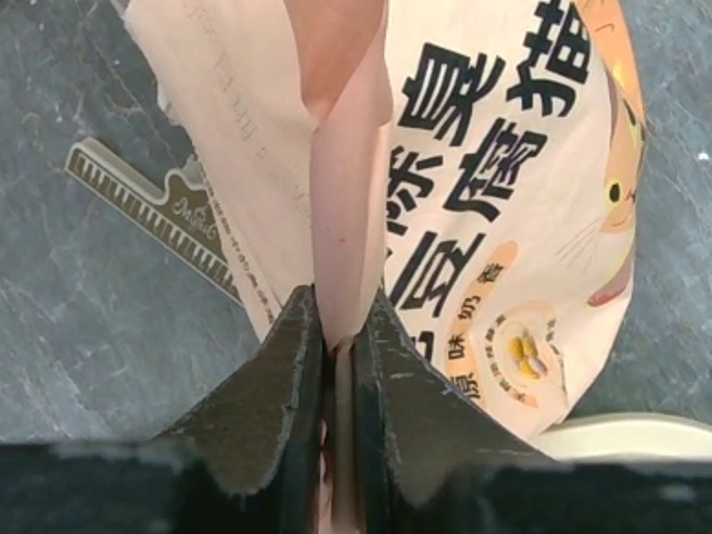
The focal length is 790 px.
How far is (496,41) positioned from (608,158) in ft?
0.21

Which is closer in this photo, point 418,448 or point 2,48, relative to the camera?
point 418,448

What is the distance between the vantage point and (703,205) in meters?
0.34

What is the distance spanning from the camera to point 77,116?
0.39m

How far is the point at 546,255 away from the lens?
227 mm

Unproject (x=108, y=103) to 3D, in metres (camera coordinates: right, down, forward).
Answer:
(-0.123, -0.082, 0.388)

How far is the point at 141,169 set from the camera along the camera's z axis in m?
0.39

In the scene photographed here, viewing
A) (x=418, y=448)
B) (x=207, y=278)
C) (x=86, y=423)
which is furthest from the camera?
(x=86, y=423)

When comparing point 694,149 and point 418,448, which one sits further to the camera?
point 694,149

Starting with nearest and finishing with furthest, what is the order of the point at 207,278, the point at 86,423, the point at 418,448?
the point at 418,448 < the point at 207,278 < the point at 86,423

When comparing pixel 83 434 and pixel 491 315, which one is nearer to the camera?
pixel 491 315

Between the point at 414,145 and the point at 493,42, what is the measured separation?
0.03 m

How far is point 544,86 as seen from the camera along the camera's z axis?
7.17 inches

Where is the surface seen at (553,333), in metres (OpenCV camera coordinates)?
(0.063, 0.021, 0.255)

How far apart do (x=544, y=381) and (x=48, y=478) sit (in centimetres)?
23.1

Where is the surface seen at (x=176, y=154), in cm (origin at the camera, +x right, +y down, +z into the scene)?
(-8.8, -5.6, 38.5)

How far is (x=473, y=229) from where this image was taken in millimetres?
202

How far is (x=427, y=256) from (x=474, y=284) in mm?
26

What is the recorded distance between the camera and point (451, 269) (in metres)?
0.21

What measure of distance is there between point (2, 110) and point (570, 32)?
323 mm

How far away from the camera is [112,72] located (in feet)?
1.26

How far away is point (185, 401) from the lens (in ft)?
1.33
